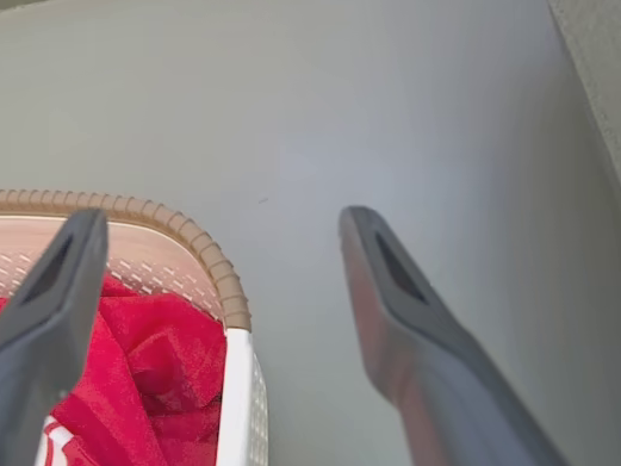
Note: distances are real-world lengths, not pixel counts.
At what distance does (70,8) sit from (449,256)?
0.43 metres

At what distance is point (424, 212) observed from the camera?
0.39m

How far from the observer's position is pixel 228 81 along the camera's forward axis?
1.524 ft

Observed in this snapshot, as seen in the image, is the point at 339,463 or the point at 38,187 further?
the point at 38,187

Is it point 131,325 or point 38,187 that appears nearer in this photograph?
point 131,325

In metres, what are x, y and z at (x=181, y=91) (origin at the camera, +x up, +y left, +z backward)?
(0.118, 0.106, -0.469)

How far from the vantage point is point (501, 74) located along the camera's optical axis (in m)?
0.42

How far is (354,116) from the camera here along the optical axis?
42.9cm

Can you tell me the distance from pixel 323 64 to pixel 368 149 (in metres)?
0.09

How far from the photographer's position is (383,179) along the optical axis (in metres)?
0.40

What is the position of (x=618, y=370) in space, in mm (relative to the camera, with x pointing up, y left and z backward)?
(-69, -156, -336)

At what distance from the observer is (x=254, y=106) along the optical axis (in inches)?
17.65

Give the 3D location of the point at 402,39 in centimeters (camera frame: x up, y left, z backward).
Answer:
(14.8, -7.0, -45.1)

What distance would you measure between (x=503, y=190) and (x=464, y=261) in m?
0.05

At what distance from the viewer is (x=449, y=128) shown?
0.41 m

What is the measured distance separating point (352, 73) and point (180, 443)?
0.29 metres

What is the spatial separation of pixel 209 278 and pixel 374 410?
0.14 metres

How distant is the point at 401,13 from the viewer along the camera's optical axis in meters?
0.46

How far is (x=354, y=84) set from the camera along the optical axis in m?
0.44

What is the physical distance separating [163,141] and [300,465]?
25.5 cm
